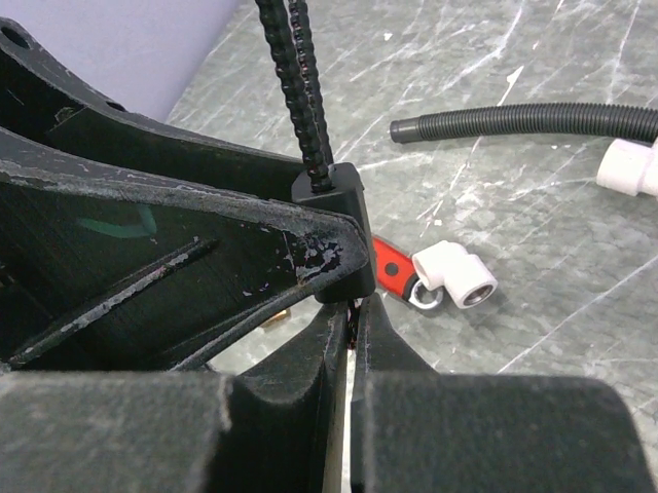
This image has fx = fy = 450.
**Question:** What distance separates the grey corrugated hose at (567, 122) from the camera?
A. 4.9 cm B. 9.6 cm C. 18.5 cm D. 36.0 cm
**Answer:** D. 36.0 cm

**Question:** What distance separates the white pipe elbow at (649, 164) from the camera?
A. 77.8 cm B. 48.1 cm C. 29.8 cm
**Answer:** C. 29.8 cm

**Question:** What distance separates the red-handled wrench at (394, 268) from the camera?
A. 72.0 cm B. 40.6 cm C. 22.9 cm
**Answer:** B. 40.6 cm

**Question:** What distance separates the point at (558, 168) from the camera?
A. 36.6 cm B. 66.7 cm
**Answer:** A. 36.6 cm

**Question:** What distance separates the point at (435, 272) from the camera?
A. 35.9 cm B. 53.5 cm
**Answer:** A. 35.9 cm

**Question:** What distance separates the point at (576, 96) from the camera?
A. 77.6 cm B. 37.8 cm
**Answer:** B. 37.8 cm

